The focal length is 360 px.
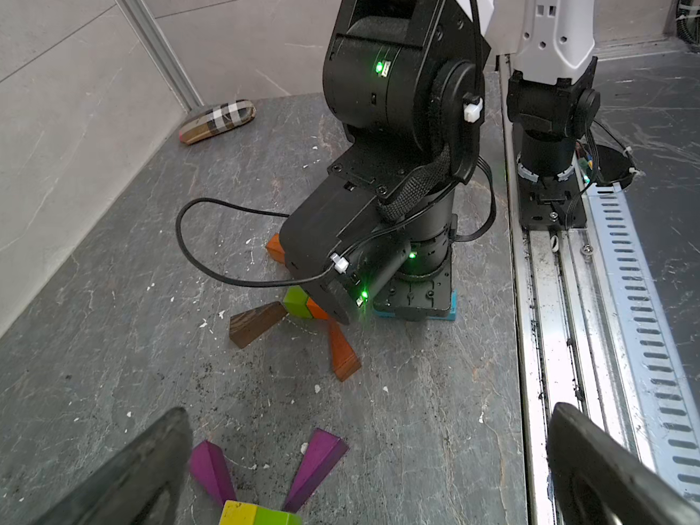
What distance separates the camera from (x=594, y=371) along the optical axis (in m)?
0.321

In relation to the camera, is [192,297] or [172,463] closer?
[172,463]

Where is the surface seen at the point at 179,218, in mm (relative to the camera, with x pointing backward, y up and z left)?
(-567, 67, 263)

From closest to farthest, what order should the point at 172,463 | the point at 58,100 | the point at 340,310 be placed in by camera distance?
the point at 172,463 → the point at 340,310 → the point at 58,100

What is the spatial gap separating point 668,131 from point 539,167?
0.193 metres

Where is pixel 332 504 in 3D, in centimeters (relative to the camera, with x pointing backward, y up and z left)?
(-32.5, -19.0, 1.3)

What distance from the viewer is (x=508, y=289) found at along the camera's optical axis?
38.6 centimetres

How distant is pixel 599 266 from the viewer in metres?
0.370

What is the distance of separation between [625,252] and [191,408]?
492 mm

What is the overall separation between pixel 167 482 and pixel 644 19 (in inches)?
32.71

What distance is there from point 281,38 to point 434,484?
0.772 m

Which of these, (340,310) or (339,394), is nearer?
(340,310)

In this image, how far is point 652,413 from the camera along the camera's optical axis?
29.2cm

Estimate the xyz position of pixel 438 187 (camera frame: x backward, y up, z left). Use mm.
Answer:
(-211, 43, -54)

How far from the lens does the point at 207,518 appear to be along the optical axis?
34.7 centimetres

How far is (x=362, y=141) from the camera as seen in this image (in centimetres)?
22.2

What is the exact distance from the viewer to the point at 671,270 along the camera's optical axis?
34.6 cm

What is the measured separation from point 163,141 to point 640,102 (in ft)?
2.927

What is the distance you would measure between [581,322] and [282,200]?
1.401 ft

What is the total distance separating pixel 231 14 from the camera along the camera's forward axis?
0.709 m

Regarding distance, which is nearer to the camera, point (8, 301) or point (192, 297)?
point (192, 297)

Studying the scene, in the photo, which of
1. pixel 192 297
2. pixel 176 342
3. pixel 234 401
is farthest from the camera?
pixel 192 297

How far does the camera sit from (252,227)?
550 mm
